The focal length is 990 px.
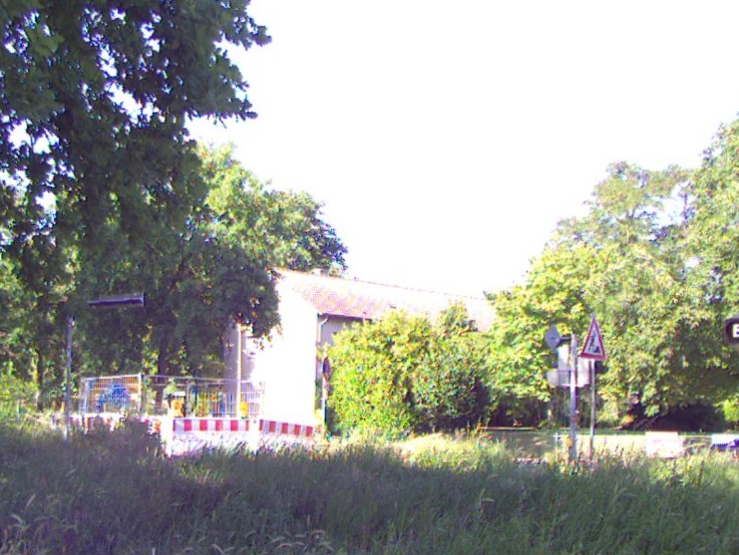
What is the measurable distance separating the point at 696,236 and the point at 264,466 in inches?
1152

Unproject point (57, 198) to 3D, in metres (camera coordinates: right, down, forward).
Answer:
(-2.43, -0.61, 7.53)

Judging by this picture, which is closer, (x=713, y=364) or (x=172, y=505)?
(x=172, y=505)

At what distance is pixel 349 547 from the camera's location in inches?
281

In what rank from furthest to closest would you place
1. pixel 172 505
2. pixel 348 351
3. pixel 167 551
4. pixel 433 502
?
1. pixel 348 351
2. pixel 433 502
3. pixel 172 505
4. pixel 167 551

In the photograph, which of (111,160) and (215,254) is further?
(215,254)

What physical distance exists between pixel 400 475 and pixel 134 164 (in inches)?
195

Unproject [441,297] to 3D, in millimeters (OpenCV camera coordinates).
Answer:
(4176, 1275, 62244)

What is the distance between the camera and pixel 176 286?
103 feet

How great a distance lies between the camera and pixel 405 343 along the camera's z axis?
160 feet

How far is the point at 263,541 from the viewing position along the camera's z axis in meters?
7.20

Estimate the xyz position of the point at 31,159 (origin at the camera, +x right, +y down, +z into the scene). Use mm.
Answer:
(-2717, -929, 7763)

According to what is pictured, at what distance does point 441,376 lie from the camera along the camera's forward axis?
46516mm

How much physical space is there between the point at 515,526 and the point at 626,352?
2890cm

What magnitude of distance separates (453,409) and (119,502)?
40558 millimetres

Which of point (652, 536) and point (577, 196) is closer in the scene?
point (652, 536)

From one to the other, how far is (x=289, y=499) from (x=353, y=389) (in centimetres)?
3974

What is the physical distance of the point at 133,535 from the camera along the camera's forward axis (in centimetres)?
720

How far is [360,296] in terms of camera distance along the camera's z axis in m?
63.2

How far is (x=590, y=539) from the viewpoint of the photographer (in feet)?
24.9

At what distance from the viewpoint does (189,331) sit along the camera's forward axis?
31195 mm

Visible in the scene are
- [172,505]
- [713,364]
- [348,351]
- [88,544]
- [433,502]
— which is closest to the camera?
[88,544]

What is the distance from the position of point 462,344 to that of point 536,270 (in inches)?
202
